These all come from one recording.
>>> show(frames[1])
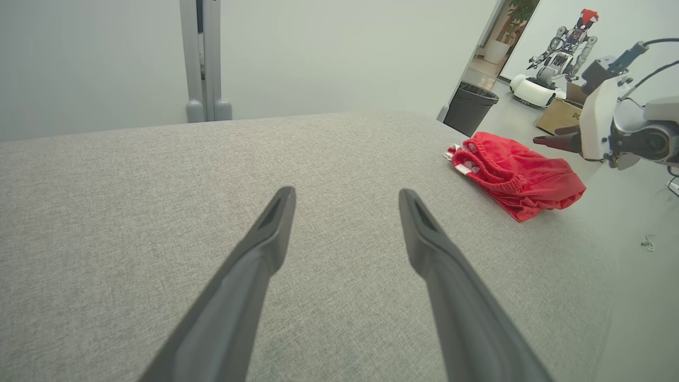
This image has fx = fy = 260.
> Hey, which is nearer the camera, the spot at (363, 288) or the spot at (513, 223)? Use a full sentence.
In the depth comparison of the spot at (363, 288) and the spot at (513, 223), the closer one is the spot at (363, 288).
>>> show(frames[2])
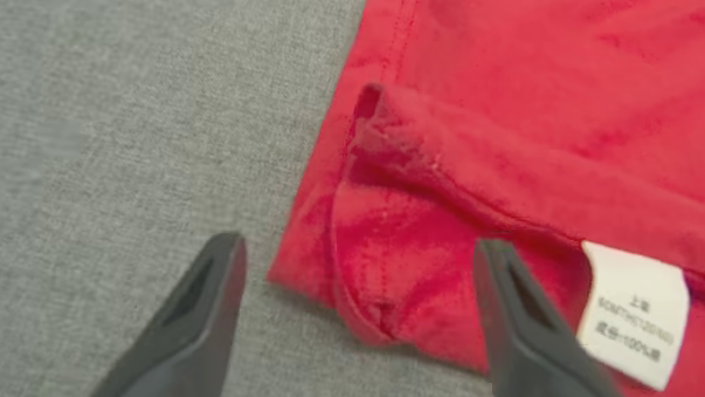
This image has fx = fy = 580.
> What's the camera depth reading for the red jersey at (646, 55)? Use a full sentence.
The red jersey at (646, 55) lies at roughly 8.3 inches from the camera.
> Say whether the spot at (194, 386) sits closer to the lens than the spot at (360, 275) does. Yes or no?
Yes.
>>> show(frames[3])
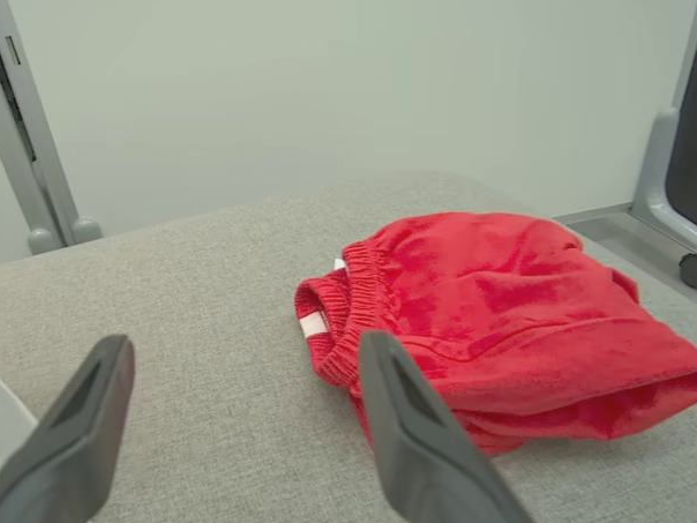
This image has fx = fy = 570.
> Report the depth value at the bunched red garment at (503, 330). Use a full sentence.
The distance between the lens and the bunched red garment at (503, 330) is 11.0 inches.
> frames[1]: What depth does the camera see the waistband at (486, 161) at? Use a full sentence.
Measured from the camera, the waistband at (486, 161) is 14.7 inches away.
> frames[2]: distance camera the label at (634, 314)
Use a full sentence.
The camera sees the label at (634, 314) at a depth of 5.1 inches.
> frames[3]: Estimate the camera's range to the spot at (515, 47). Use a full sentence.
Along the camera's viewing axis, the spot at (515, 47) is 37.2 inches out.
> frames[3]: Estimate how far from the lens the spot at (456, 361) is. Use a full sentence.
The range from the camera to the spot at (456, 361) is 11.3 inches.
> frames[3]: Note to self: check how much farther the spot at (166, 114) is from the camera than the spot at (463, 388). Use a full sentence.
Subtracting the depth of the spot at (463, 388) from that of the spot at (166, 114) gives 21.4 inches.
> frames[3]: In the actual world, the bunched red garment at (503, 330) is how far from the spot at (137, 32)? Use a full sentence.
Going straight from the bunched red garment at (503, 330) to the spot at (137, 32) covers 26.3 inches.
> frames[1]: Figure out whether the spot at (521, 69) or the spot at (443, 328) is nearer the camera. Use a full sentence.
The nearer to the camera, of the spot at (443, 328) and the spot at (521, 69), is the spot at (443, 328).
